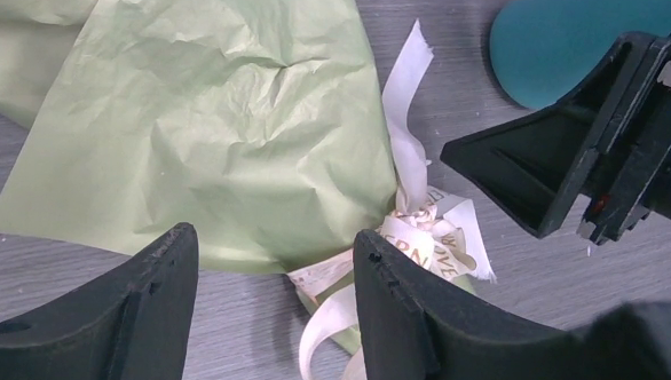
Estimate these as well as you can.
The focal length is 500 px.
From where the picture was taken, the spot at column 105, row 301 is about 83 mm away.
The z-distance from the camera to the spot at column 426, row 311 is 82 mm.
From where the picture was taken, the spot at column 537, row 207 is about 267 mm away.
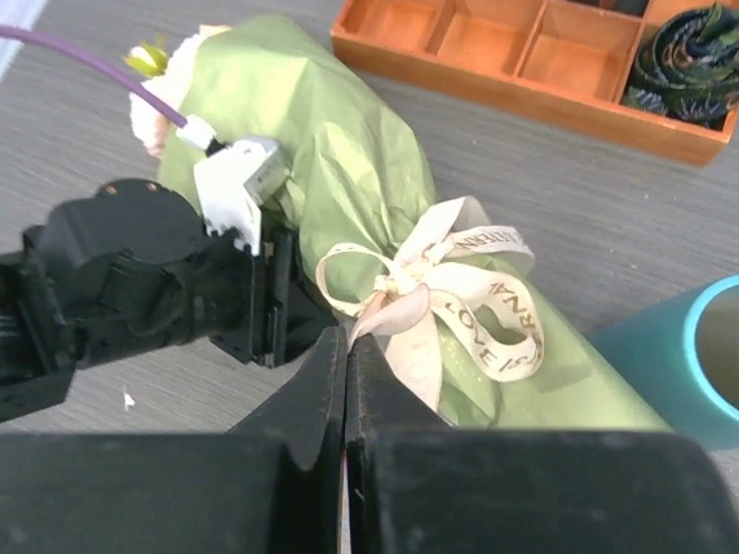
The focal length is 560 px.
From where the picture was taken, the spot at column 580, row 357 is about 237 mm away.
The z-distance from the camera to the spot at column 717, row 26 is 417 mm.
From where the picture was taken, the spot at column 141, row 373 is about 498 mm away.
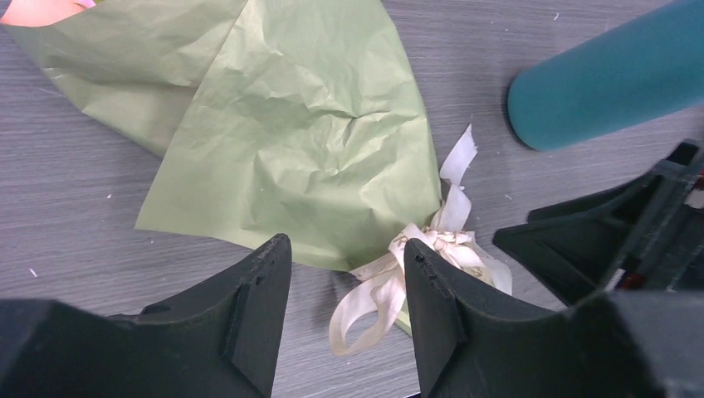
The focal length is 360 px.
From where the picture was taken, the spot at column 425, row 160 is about 268 mm away.
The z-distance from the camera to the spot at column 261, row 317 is 98 mm.
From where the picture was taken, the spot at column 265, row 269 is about 103 mm away.
